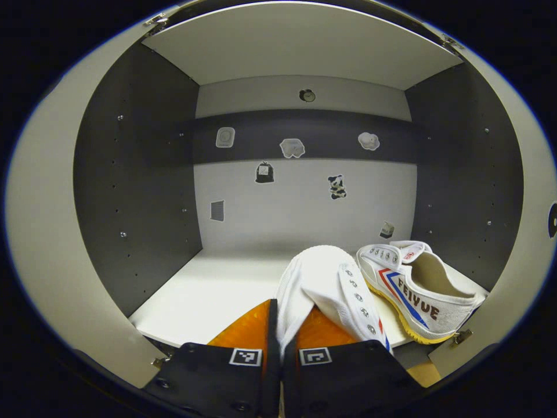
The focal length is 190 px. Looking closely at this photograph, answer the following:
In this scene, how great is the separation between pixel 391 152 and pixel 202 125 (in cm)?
40.4

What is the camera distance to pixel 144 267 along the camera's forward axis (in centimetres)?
19.2

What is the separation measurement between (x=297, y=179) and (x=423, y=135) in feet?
1.001

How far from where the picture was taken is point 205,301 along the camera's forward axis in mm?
206

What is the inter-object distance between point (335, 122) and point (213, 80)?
286mm

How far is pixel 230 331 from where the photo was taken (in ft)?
0.261

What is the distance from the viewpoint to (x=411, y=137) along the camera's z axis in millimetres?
312

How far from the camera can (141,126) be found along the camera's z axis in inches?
7.10

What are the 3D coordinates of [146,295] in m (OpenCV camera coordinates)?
(-0.183, 0.134, 0.180)

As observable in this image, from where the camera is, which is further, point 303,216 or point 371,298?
point 303,216

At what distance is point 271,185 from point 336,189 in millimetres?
131

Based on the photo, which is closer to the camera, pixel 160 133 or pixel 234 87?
pixel 160 133

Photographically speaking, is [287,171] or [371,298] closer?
[371,298]

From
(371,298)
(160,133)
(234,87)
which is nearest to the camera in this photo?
(371,298)

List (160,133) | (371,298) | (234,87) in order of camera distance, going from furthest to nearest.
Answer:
(234,87), (160,133), (371,298)

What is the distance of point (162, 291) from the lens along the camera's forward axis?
212mm

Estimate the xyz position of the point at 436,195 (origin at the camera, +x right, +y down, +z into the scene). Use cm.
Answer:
(31.5, -3.4, 27.1)

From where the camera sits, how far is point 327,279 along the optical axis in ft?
0.407

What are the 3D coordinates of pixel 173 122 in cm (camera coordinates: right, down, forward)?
(-18.9, -17.9, 26.2)

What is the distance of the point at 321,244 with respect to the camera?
1.279ft

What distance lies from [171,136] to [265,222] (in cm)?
26.5

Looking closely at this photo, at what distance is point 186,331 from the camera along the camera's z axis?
14.0 cm

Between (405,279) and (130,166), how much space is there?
34.5 cm
